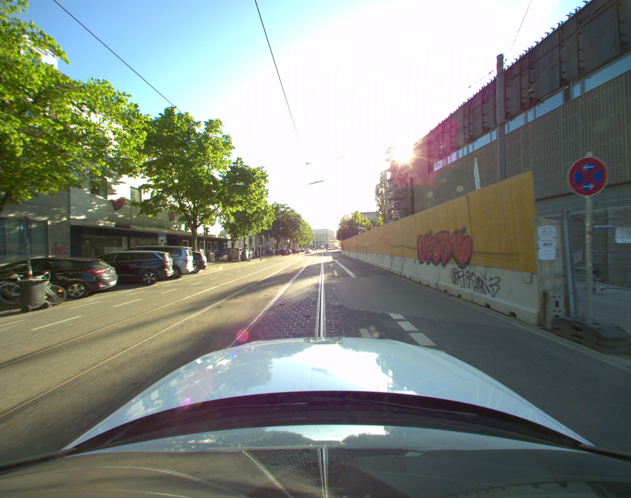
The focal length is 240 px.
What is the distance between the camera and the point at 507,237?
5.33 m

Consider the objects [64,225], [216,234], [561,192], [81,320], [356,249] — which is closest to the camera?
[81,320]

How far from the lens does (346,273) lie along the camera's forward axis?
13868 mm

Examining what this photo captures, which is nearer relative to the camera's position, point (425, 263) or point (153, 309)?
point (153, 309)

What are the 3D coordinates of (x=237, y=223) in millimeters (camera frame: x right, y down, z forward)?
(-9832, -2839, 28060)

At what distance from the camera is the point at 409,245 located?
1157 centimetres

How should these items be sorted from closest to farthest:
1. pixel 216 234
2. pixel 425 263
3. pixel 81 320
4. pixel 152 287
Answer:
pixel 81 320
pixel 425 263
pixel 152 287
pixel 216 234

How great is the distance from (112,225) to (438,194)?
37.8 m

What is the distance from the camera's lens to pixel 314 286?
9281 millimetres

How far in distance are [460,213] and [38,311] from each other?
12.9 meters

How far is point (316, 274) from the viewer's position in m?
13.4

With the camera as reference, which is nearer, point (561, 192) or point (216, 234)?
point (561, 192)

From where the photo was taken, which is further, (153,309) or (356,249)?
(356,249)

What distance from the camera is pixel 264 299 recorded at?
7234 mm

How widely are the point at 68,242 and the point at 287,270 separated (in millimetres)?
13098

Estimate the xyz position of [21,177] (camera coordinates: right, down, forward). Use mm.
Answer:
(-9389, -2183, 7426)

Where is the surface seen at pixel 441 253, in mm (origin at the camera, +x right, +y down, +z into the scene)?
(4357, 212, 8441)

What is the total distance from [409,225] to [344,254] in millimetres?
34941

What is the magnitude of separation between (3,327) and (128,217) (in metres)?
15.6

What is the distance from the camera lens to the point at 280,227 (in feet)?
163

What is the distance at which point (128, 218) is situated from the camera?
18.4m

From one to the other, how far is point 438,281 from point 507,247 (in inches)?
134

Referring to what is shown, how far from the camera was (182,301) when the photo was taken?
7359 millimetres
